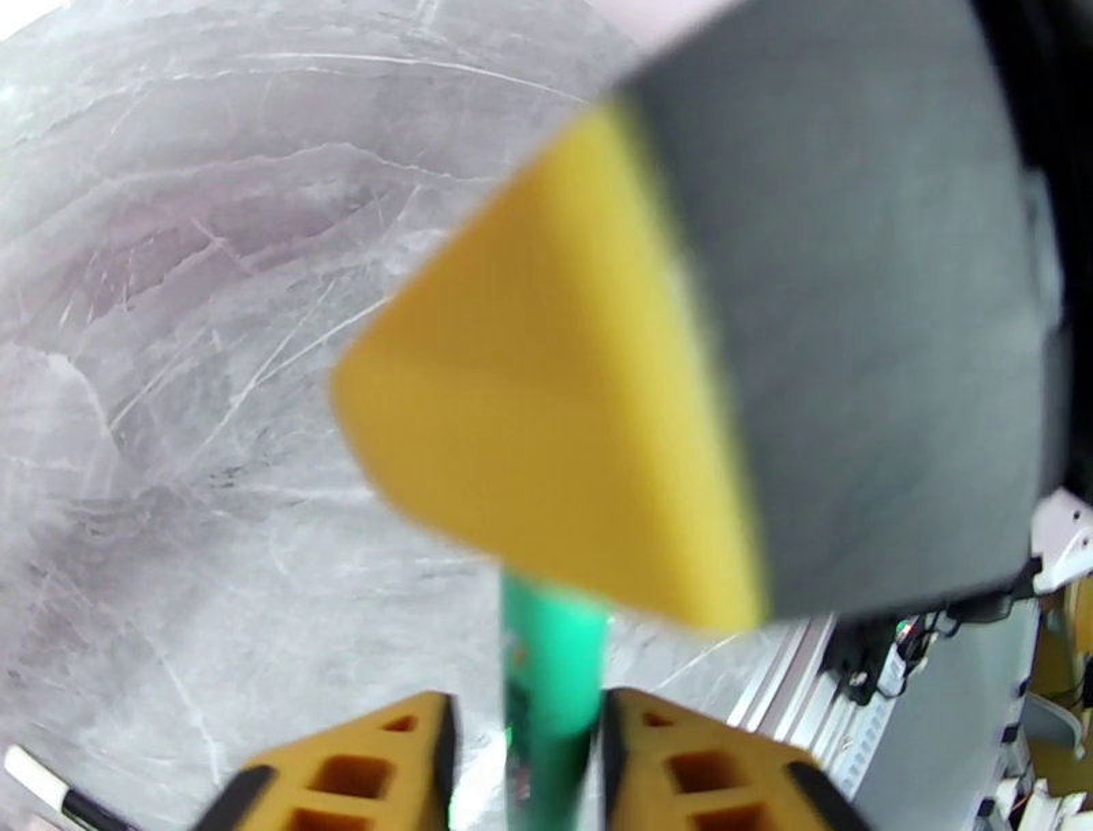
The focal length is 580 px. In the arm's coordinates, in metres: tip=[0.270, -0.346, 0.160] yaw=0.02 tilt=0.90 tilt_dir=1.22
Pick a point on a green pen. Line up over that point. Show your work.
Green pen: pixel (554, 684)
Going straight down, the gripper lands at: (548, 713)
Error right in the image ≈ -0.010 m
Error up in the image ≈ 0.007 m
Image right, in the arm's axes = (cos(yaw), sin(yaw)) = (cos(0.02), sin(0.02)) = (1.000, 0.020)
Image up, in the arm's axes = (-sin(yaw), cos(yaw)) = (-0.020, 1.000)
Move = error right × image right + error up × image up = -0.010 × (1.000, 0.020) + 0.007 × (-0.020, 1.000) = (-0.010, 0.007) m
Target = tip + move = (0.270, -0.346) + (-0.010, 0.007) = (0.260, -0.339) m
Length of the move = √((-0.010)² + 0.007²) = 0.012 m
Lined up to begin with (within 0.02 m)? 0.012 < 0.02, so yes
